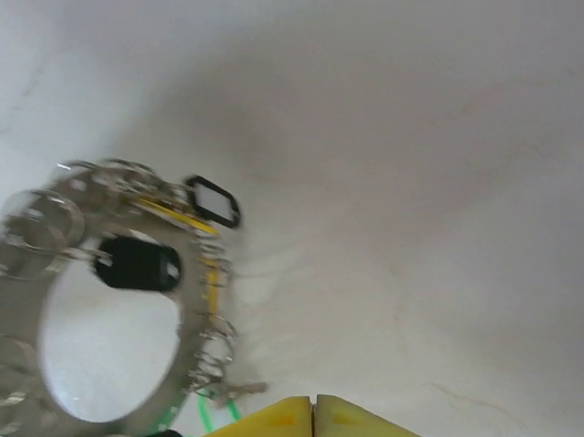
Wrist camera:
Suppose two grippers wait at opposite side edges of the image. Which one, right or left, has the longer reach to the black key at (135, 264)?
(a) right (b) left
(a)
Suppose the image is mirrored across its vertical midline. Is the black key at (135, 264) then left or right of centre?
(a) left (b) right
(b)
